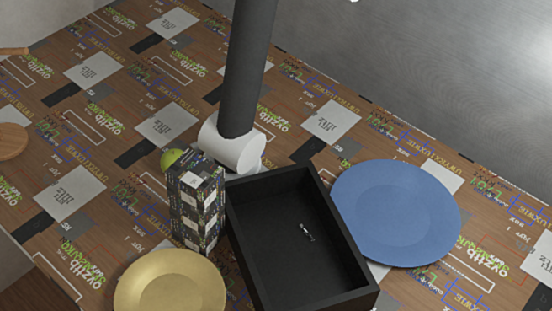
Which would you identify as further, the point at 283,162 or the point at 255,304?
the point at 283,162

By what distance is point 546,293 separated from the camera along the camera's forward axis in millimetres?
1121

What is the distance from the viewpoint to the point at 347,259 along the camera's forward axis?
1097 mm

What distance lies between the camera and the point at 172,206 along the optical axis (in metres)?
1.048

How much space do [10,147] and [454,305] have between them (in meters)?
0.948

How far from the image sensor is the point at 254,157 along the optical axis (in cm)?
118.9

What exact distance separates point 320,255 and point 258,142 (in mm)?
248

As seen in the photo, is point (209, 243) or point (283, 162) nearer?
point (209, 243)

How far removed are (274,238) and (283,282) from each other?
0.096 meters

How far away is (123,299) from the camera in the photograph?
40.71 inches

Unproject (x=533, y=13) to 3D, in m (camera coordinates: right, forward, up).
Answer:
(0.470, 1.096, 0.258)

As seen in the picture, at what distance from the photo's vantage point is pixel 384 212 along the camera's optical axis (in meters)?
1.210

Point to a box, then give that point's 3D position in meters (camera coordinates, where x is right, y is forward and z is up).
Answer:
(196, 201), at (-0.133, 0.988, -0.078)

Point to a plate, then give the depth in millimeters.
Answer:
(397, 212), 1212 millimeters

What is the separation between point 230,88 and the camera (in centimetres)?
107.0

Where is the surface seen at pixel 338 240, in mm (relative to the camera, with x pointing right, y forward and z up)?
(116, 1116, -158)

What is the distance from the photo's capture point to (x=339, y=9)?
4.584 feet

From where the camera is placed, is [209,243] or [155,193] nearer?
[209,243]

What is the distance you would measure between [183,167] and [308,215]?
316 mm
